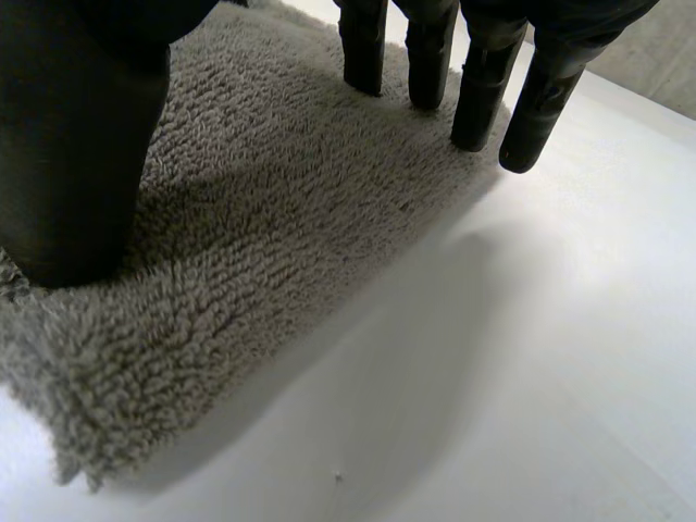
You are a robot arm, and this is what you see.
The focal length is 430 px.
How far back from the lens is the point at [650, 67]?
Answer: 530 mm
